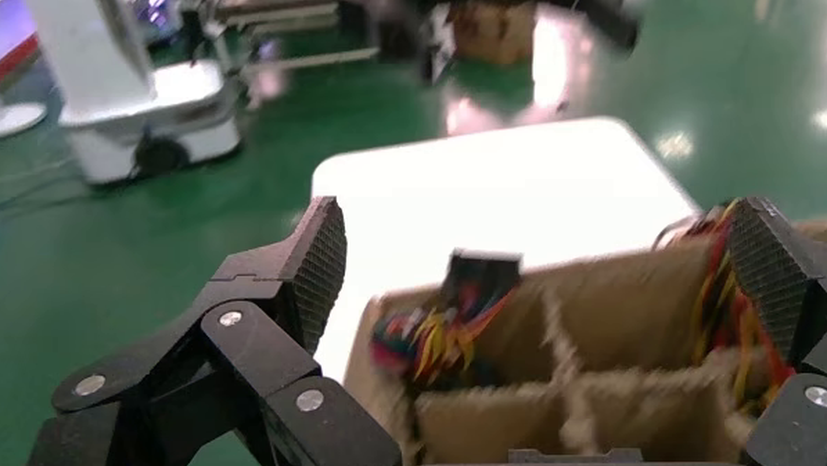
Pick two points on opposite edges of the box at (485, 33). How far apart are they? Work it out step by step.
Physical span ≈ 42.8 cm
Opposite edges: (454, 32), (532, 35)
Span in pixels = sqrt((532 - 454)^2 + (35 - 32)^2) = 78 px
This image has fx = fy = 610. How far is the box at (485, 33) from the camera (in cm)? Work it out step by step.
Distance = focal length * physical span / span in pixels = 610 * 42.8 / 78 = 334.7 cm
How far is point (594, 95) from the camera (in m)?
2.946
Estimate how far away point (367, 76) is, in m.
3.204
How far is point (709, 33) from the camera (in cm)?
351.5
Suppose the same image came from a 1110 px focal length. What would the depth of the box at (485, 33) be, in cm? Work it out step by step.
Distance = focal length * physical span / span in pixels = 1110 * 42.8 / 78 = 609.1 cm
